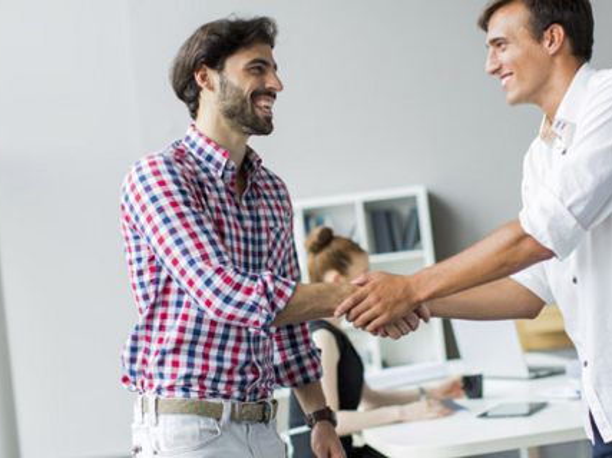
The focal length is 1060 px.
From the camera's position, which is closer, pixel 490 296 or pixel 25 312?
pixel 490 296

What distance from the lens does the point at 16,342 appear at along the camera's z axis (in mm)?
6107

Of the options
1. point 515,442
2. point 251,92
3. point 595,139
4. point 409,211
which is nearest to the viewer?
point 595,139

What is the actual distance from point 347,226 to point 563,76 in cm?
362

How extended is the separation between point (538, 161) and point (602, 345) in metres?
0.49

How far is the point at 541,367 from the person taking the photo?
4.18 metres

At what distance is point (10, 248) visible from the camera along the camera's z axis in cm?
610

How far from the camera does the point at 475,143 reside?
19.8 ft

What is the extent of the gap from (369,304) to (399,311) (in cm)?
8

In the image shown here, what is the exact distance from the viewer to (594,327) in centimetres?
203

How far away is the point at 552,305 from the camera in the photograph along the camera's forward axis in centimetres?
569

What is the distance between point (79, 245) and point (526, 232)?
4.37 meters

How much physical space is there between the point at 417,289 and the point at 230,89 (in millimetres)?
627

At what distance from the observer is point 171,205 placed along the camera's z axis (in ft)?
6.89

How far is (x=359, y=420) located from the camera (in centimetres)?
342

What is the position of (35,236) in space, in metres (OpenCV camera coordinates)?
(-1.55, 0.04, 6.10)

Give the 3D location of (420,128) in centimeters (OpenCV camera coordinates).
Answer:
(66, -58, 607)

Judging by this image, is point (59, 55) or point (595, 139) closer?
point (595, 139)

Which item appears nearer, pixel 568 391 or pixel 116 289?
pixel 568 391

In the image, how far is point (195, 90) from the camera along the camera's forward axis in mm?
2494

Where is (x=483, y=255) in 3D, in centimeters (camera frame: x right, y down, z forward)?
(37, 6, 221)

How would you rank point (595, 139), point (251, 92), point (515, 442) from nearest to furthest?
point (595, 139), point (251, 92), point (515, 442)

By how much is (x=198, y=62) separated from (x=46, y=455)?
4.24 meters
